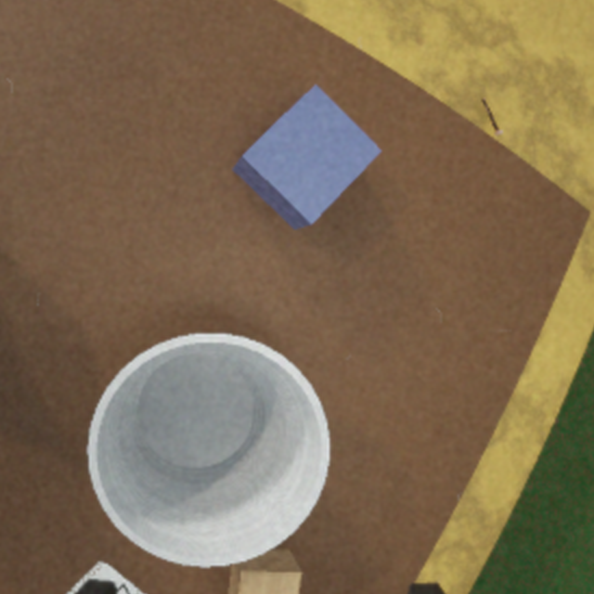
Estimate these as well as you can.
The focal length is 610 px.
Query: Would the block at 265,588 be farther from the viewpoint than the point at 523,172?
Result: no
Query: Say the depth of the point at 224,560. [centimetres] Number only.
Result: 21.6
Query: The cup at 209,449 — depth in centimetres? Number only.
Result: 29.0
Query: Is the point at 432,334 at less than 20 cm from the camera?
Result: no
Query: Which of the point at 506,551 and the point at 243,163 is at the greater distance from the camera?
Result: point at 506,551
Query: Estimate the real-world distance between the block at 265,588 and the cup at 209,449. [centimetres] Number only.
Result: 7.4
